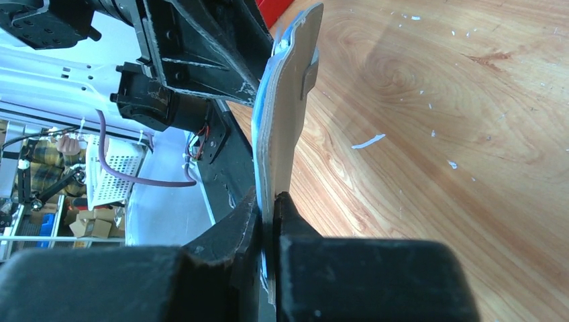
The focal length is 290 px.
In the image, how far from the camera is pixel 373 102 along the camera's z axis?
0.249m

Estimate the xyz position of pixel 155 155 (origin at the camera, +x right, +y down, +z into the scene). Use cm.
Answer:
(-34.4, -0.9, 78.2)

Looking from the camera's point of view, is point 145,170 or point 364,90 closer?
point 364,90

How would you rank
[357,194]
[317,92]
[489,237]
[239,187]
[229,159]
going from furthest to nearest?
[229,159] > [239,187] > [317,92] > [357,194] > [489,237]

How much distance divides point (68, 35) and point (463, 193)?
0.346 metres

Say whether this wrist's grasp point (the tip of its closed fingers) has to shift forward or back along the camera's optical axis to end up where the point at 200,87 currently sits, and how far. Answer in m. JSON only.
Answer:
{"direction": "forward", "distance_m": 0.066}

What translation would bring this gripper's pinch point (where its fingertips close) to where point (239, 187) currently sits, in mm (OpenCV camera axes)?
(-52, 21, 248)

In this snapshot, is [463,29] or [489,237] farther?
[463,29]

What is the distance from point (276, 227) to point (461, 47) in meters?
0.192

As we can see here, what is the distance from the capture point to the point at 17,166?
0.708m

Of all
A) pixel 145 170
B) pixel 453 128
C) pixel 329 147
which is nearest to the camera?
pixel 453 128

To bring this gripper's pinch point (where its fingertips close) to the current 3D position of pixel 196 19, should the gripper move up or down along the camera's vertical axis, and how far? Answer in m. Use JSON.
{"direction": "up", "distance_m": 0.104}

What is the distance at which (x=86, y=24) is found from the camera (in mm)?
260

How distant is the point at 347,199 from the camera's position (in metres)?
0.251

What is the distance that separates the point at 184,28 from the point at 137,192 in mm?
782

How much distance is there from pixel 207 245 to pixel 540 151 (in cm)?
18.1

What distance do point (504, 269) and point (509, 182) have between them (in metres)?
0.049

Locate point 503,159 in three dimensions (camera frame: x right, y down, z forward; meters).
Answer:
(0.130, 0.000, 0.167)

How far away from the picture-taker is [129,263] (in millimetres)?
32

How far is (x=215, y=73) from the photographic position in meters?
0.205

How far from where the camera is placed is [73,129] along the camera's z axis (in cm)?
72.6

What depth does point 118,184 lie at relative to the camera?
2.951 feet

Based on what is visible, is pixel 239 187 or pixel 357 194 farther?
pixel 239 187

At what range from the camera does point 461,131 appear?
188 mm

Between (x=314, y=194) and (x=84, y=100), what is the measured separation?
1.176 ft

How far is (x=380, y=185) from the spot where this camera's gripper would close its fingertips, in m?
0.115

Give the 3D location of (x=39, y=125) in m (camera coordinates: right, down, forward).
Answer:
(-0.587, -0.081, 0.690)
